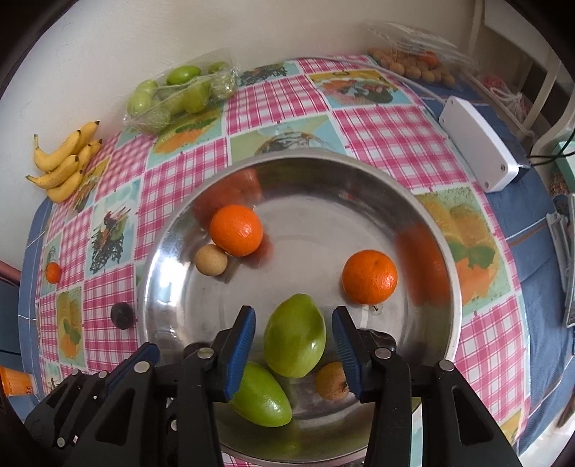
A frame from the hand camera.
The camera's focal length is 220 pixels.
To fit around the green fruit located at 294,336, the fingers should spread 0.04 m.
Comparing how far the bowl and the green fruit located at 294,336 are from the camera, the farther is the bowl.
